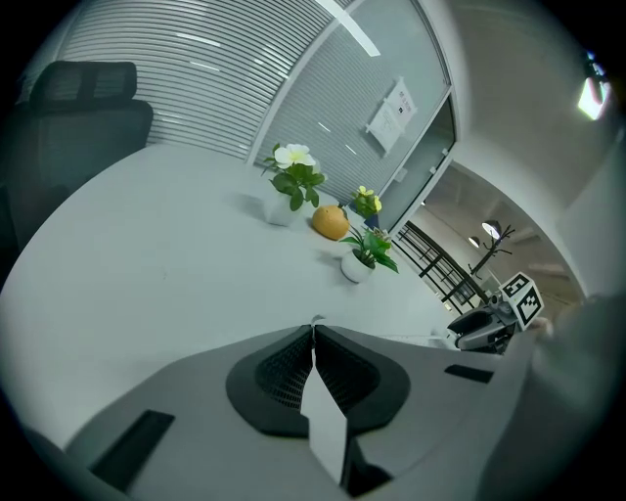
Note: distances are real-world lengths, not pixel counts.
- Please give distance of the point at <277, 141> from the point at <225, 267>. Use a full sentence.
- As the crow flies, the point at <277, 141> to the point at <225, 267> is 0.727 m.
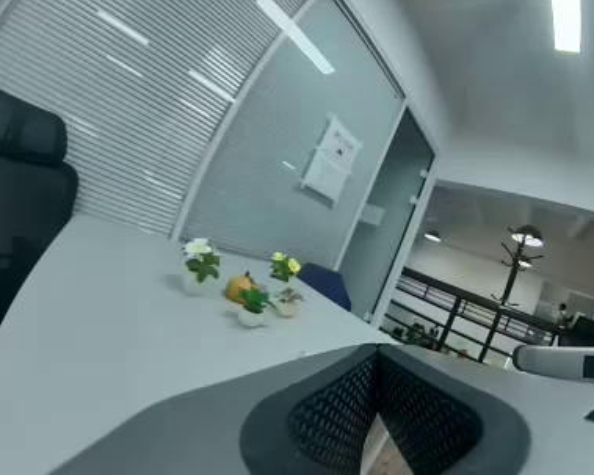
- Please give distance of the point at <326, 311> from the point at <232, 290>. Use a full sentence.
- As the crow flies, the point at <326, 311> to the point at <232, 290> is 0.383 m.
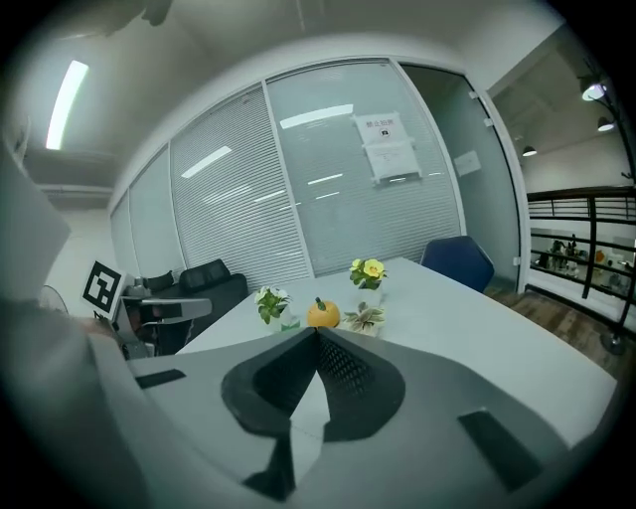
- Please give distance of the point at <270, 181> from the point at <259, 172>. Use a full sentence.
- As the crow flies, the point at <270, 181> to the point at <259, 172> is 0.109 m.
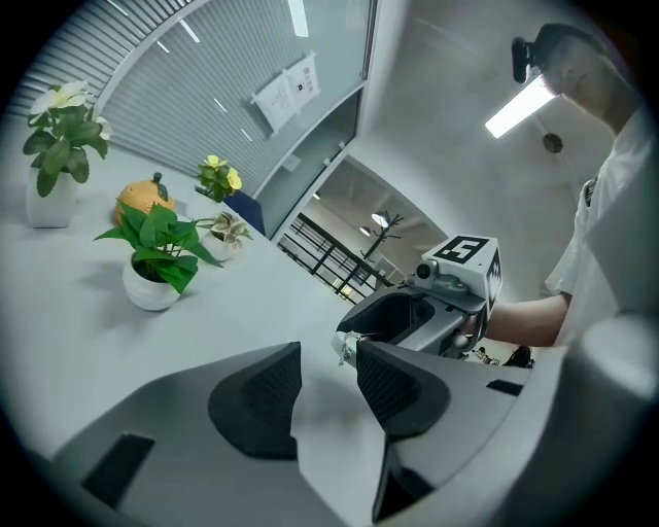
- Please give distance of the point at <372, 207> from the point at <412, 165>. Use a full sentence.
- As the crow flies, the point at <372, 207> to the point at <412, 165> is 1.252 m.
